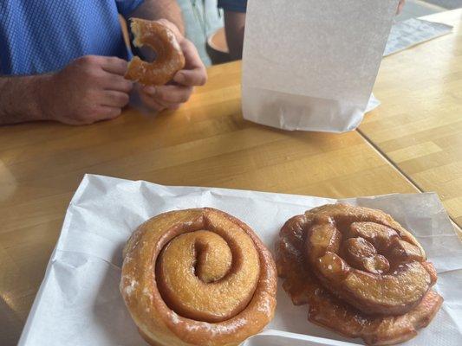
Question: What width must the gripper clear to close on the bitten donut located at x=161, y=51 (centimeters)? Roughly is fine. Digits only.
Answer: 9

Question: Find the distance between the bitten donut located at x=161, y=51 and the camera. Give it in centimeters. Roughly is fine. Digits only.
Answer: 93

